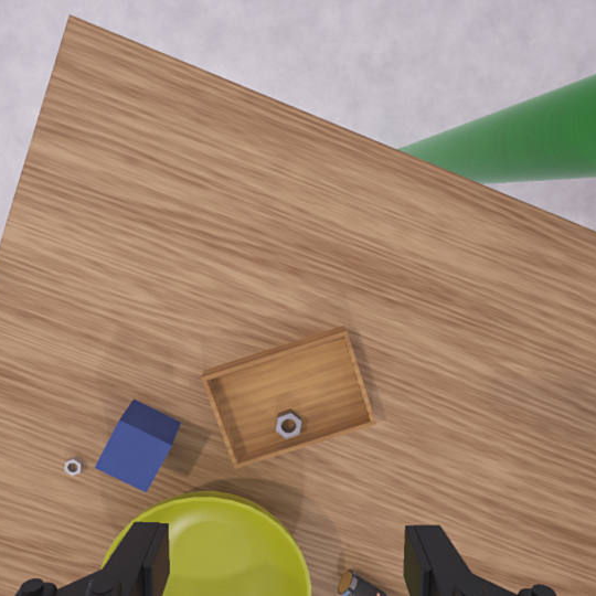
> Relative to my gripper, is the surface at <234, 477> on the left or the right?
Left
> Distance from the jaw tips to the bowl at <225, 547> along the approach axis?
30.2 cm
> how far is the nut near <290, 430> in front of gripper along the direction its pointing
29.5 cm
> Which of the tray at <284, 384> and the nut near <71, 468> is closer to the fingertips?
The tray
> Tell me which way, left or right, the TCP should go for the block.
Left
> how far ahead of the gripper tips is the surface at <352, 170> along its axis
29.9 cm
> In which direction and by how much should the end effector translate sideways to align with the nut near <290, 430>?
Right: 0.3 cm
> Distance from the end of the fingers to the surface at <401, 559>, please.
38.7 cm
